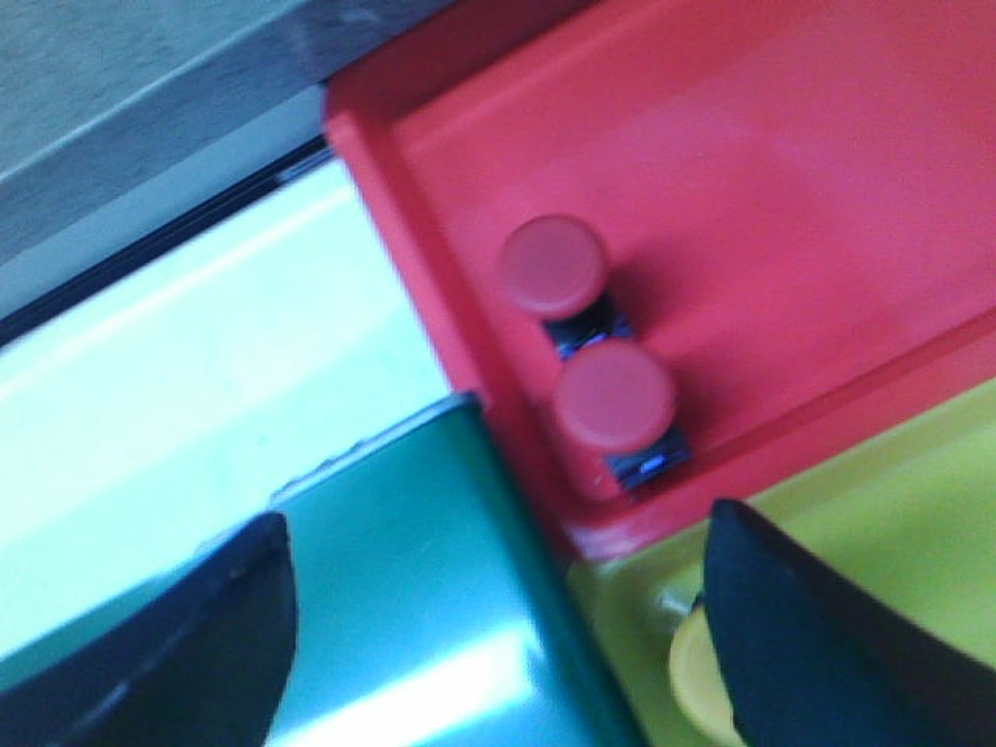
Operator: distance camera the red button seen at column 613, row 396
Robot: Approx. 0.236 metres
Operator: Estimate the camera's range to the red tray.
Robot: Approx. 0.322 metres
Operator: Check whether the red button seen at column 613, row 396 measures more than 0.017 metres from side to side.
Robot: Yes
